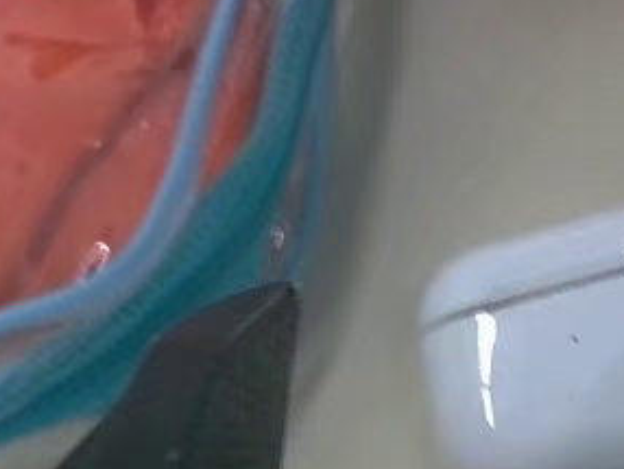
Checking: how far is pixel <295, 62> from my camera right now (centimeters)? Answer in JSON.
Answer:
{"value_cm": 15.2}
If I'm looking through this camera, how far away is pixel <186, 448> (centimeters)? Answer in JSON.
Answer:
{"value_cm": 6.7}
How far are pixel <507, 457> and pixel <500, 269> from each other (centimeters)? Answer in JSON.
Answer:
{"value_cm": 3.0}
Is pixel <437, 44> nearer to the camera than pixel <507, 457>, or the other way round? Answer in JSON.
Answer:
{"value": "pixel <507, 457>"}
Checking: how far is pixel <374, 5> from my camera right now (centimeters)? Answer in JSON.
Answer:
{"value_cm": 19.5}
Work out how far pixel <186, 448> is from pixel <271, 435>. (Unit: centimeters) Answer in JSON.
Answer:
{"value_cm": 2.2}
